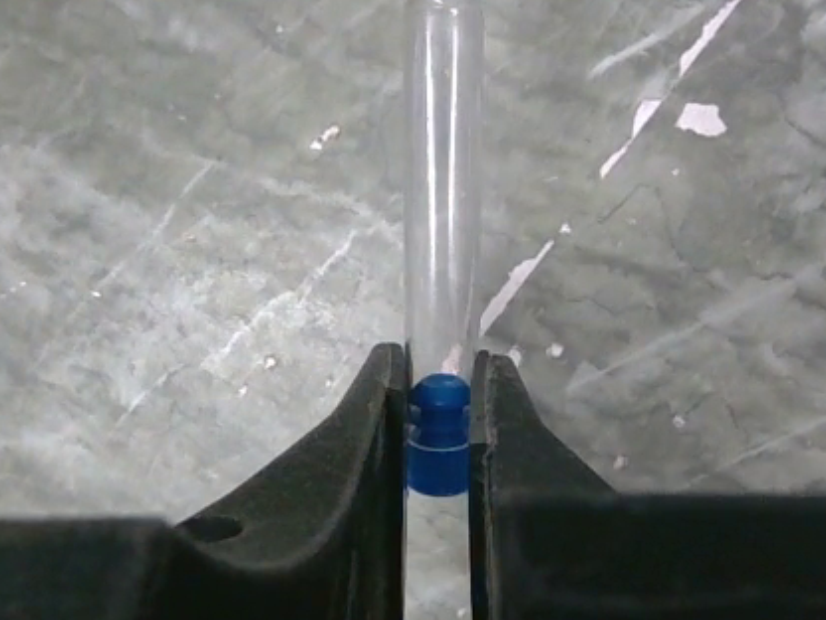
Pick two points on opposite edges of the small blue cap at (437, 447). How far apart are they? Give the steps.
Real size ≈ 2.0 cm
Edges: (437, 495), (439, 374)
Size in the image = √((439 - 437)² + (495 - 374)²) = 121 px
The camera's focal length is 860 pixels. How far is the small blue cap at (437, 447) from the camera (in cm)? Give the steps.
Depth = focal length · real size / size in the image = 860 · 2.0 / 121 = 14.2 cm
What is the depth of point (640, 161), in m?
0.168
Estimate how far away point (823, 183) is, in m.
0.164
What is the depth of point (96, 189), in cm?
18.4
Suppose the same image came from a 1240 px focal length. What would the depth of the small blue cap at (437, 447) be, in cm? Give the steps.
Depth = focal length · real size / size in the image = 1240 · 2.0 / 121 = 20.5 cm
